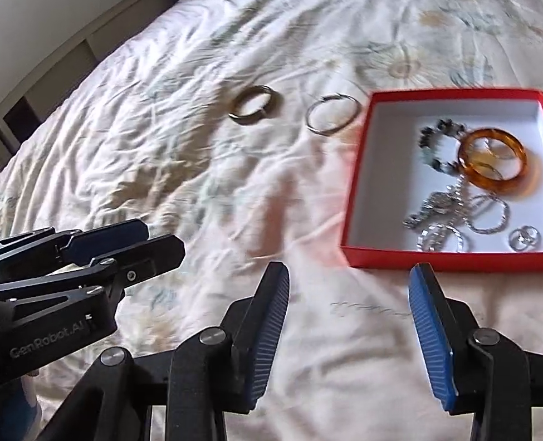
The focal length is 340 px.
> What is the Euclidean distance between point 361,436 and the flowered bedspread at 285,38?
Straight-line distance, point 361,436 to the flowered bedspread at 285,38: 61.8 cm.
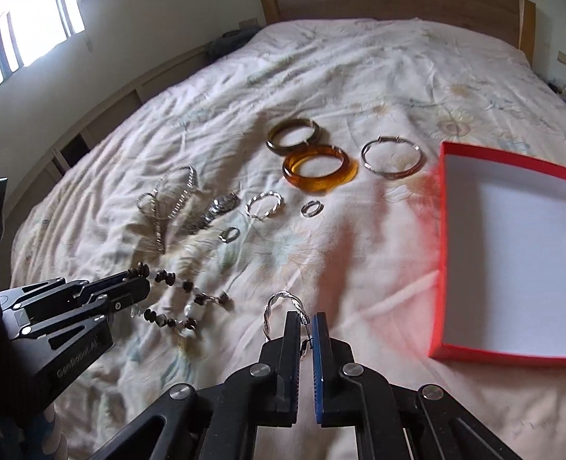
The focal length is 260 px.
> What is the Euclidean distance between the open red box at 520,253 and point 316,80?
Straight-line distance, the open red box at 520,253 to point 316,80: 43.8 cm.
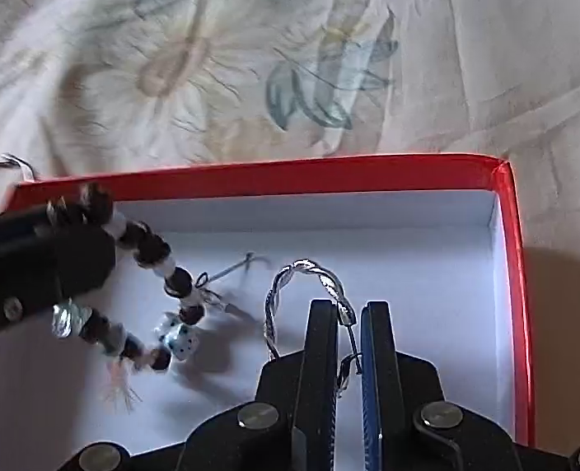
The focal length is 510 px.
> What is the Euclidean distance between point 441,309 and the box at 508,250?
Straight-line distance, point 441,309 to the box at 508,250: 3.7 cm.
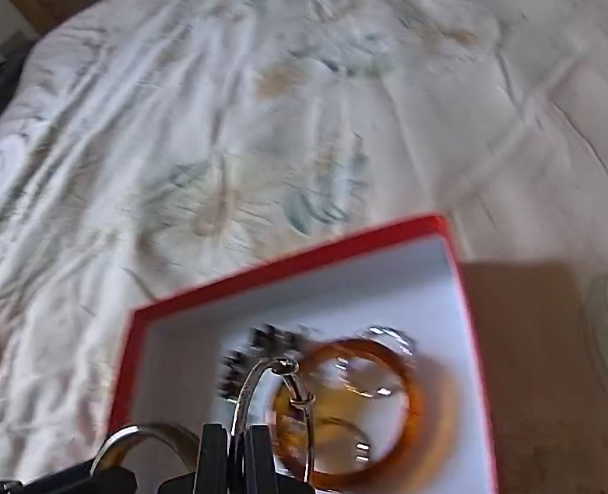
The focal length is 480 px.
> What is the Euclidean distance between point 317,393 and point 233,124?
Straight-line distance, point 317,393 to point 233,124: 33.0 cm.
